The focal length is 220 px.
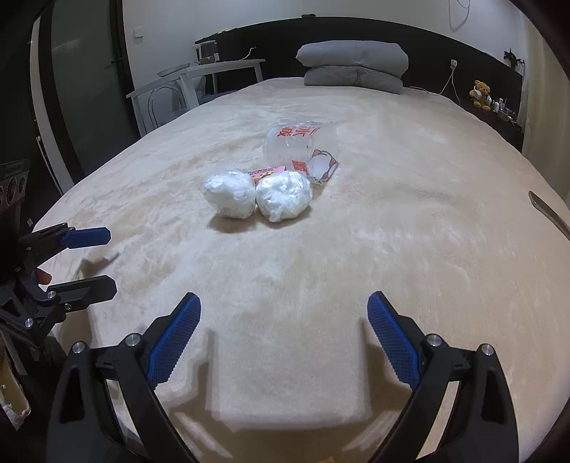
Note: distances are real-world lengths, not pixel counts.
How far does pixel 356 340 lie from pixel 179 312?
103 millimetres

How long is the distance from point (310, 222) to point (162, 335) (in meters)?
0.158

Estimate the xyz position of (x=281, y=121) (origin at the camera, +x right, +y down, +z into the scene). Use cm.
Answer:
(-0.3, -25.9, 44.4)

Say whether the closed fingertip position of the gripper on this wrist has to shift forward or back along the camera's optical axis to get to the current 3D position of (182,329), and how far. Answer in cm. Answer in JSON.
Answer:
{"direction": "back", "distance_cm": 4.2}

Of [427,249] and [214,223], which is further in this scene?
[214,223]

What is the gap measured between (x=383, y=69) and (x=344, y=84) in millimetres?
273

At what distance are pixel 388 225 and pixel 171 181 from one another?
0.295m

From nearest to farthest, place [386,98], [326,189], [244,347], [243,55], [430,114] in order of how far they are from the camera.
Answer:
[244,347]
[326,189]
[430,114]
[386,98]
[243,55]

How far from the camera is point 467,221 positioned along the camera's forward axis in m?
0.179

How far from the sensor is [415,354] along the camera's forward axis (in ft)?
0.198

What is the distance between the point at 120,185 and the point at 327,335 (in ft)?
1.371

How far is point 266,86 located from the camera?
1.131 metres

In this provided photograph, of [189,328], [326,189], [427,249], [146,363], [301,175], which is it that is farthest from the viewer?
[326,189]

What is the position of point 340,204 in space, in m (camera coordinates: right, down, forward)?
(0.058, -0.033, 0.217)

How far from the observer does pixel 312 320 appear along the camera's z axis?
0.439 feet

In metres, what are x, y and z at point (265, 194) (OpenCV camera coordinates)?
(-0.015, -0.037, 0.189)

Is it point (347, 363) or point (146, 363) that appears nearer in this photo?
point (146, 363)

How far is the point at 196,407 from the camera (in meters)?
0.104

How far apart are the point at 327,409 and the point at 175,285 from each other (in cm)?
14.7

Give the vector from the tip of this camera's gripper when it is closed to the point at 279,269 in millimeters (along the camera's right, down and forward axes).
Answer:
(-4, -12, 36)

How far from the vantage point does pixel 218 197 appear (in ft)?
0.579

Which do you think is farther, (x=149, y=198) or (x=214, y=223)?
(x=149, y=198)

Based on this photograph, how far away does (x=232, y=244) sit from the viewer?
0.191 metres

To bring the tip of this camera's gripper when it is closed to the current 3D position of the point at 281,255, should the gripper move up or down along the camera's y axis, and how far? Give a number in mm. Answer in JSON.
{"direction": "up", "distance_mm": 21}

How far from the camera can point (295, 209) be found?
0.195 m

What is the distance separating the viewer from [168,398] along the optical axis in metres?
0.108

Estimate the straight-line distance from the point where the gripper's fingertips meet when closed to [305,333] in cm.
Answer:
2.8
